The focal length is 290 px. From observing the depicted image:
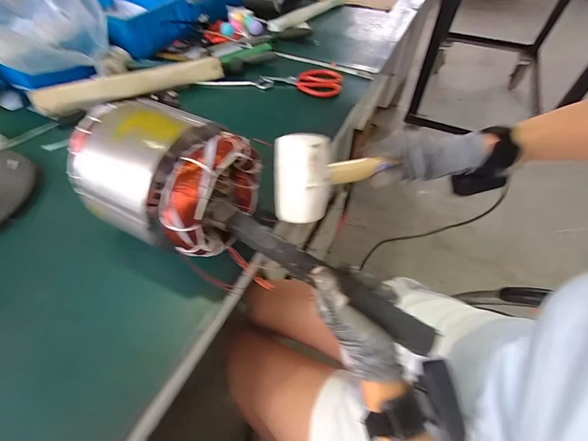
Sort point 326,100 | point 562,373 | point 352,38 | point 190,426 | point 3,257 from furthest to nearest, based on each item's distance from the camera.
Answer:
1. point 190,426
2. point 352,38
3. point 326,100
4. point 3,257
5. point 562,373

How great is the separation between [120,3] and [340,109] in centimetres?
65.7

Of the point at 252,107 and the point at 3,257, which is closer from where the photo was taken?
the point at 3,257

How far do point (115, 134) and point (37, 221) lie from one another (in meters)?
0.221

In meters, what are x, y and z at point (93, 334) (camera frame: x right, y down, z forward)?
(-0.259, 0.147, 0.380)

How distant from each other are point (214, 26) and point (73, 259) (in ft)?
2.116

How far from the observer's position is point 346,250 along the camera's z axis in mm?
1163

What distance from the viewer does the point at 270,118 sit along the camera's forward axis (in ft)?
1.922

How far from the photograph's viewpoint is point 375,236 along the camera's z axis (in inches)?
47.89

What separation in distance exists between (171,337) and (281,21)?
0.744m

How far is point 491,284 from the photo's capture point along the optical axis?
1.128 meters

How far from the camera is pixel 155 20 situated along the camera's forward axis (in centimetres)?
61.6

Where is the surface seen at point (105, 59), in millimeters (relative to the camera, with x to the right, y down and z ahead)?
(-367, -314, 572)

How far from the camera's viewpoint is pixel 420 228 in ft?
4.044

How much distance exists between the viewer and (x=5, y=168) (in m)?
0.443

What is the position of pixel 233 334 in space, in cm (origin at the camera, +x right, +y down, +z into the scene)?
(-11.9, 22.5, 57.8)

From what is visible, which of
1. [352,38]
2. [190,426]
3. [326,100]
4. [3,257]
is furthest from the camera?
[190,426]

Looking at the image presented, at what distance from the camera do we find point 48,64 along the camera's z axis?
1.636 feet

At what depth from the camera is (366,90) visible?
0.595 m

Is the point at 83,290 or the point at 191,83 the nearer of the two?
the point at 83,290

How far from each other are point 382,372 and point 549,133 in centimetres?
32.8

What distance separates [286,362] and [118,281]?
0.305 meters
